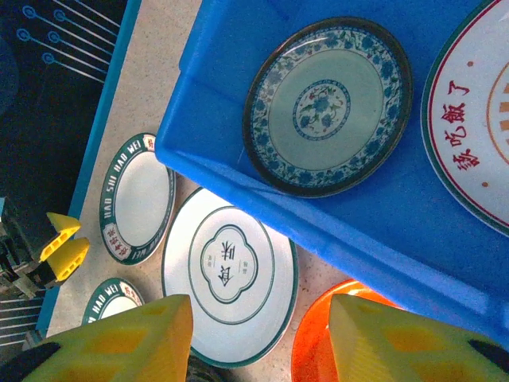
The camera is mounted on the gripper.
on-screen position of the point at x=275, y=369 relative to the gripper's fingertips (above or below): below
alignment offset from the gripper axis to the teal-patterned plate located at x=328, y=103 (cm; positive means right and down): [6, -2]
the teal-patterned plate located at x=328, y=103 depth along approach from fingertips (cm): 21
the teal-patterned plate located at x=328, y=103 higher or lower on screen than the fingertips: higher
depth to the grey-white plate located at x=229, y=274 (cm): 32
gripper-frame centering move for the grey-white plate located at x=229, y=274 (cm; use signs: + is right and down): [-3, 14]
